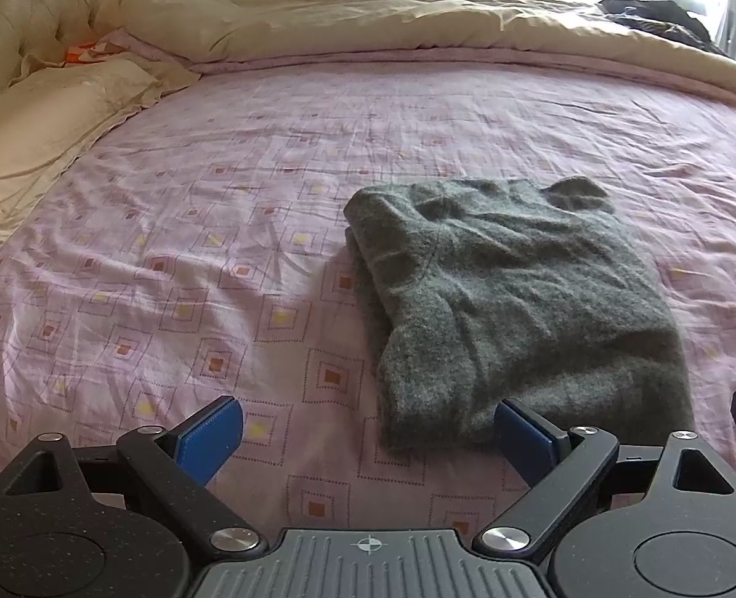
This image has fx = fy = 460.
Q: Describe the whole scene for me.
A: A folded grey garment lies on a bed covered with a pink sheet patterned with small squares. Cream bedding runs along the far side and there is a cream pillow on the left. A dark gripper with blue pads on its fingers is at the bottom of the view.
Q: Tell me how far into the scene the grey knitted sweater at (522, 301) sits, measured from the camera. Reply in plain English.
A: The grey knitted sweater at (522, 301) sits 25.3 cm from the camera.
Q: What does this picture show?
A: It shows a gripper facing a folded grey piece of clothing on a bed with a patterned pink sheet.
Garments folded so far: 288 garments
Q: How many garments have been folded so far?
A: So far, 288 garments have been folded.
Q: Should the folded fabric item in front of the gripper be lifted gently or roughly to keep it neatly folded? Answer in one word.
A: Gently
